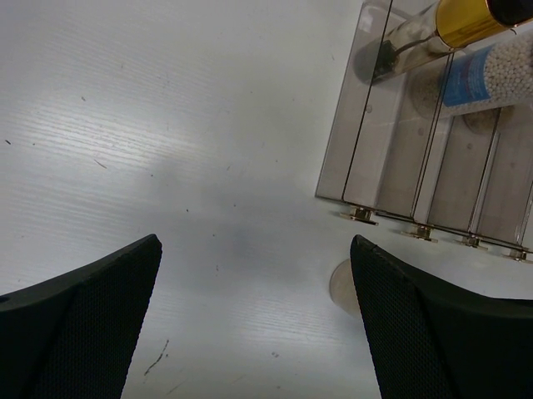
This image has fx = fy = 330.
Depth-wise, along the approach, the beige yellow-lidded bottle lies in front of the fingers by 0.178 metres.
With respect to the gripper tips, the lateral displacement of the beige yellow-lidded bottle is 0.142 metres to the right.
